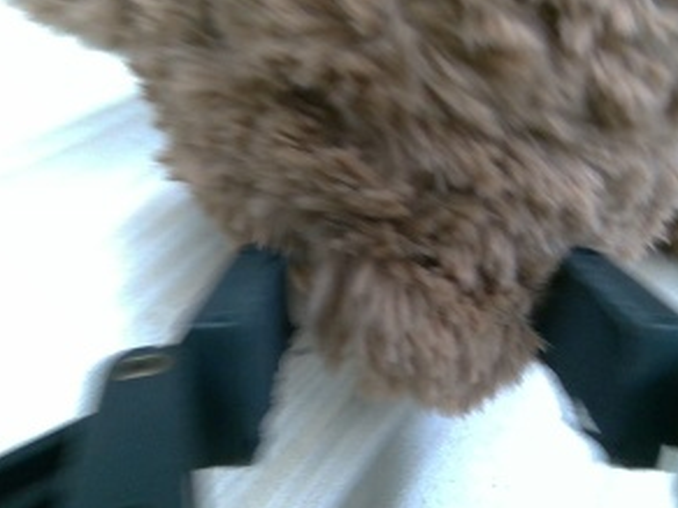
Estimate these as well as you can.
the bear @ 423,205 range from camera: 8.0 cm.
